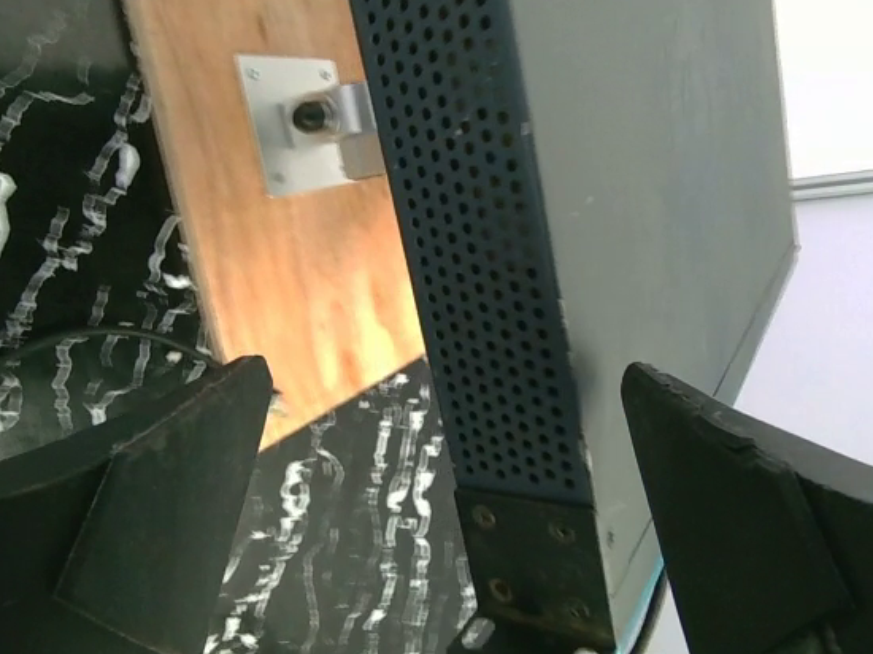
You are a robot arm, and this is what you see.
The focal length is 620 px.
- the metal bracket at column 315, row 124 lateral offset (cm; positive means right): -9.8
